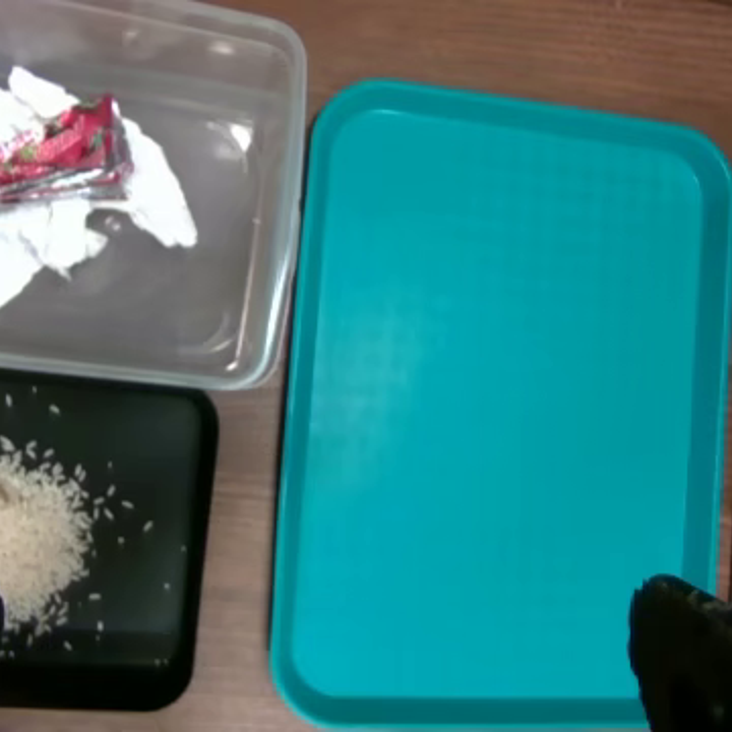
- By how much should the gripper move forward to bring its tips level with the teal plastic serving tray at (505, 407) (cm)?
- 31.9 cm
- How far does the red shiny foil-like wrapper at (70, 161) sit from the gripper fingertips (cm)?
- 33.6 cm
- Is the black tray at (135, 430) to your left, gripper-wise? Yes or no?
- yes
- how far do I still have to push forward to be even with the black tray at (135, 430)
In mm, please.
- 278 mm
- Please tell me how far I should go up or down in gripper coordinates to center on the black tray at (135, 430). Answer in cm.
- down 14.1 cm
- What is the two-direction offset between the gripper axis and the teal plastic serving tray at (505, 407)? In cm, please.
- right 12.4 cm; down 14.8 cm
